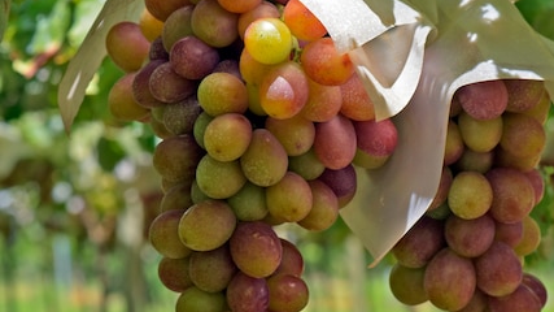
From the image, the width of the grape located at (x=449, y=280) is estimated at 2.3 cm.
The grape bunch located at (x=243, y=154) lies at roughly 68.5 cm from the camera.
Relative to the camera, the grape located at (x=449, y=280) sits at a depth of 72.9 cm.
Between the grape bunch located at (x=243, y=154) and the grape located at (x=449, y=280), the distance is 11.0 cm.
